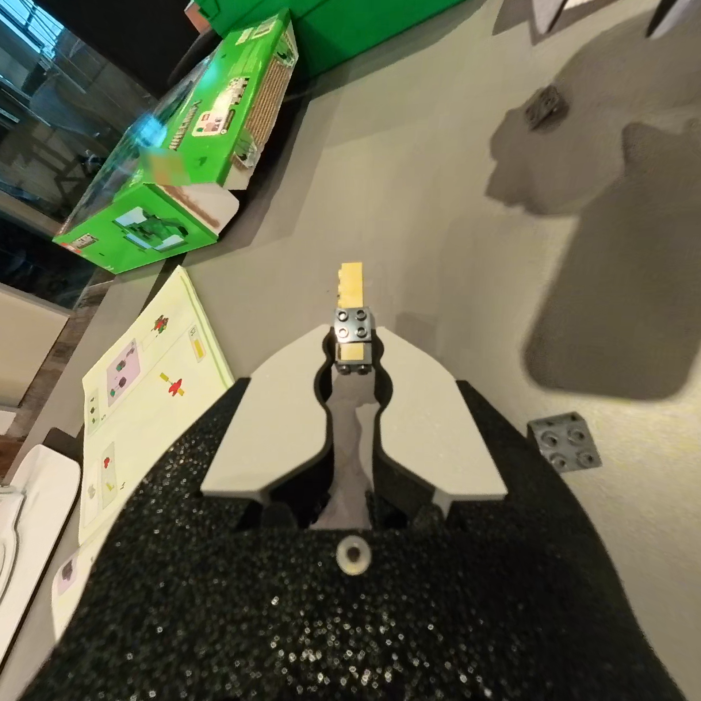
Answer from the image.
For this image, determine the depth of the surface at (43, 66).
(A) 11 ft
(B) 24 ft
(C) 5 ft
A
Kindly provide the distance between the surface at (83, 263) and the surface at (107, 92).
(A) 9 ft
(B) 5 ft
B
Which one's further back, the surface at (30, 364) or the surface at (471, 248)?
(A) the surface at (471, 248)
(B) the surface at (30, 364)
B
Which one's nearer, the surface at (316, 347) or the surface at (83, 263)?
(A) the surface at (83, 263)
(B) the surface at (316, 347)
B
